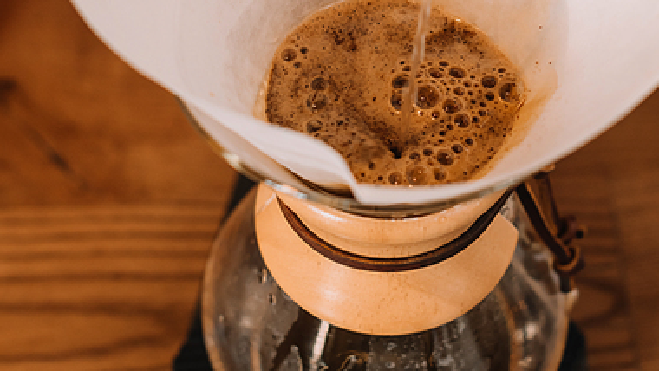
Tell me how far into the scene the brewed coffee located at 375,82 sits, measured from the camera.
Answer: about 42.4 centimetres
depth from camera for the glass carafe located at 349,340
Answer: about 42.4 centimetres
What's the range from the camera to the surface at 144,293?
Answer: about 54.3 centimetres
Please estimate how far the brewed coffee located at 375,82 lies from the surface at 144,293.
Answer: about 17.9 centimetres
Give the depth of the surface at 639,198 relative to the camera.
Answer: about 56.6 centimetres
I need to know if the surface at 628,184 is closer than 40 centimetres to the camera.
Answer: no
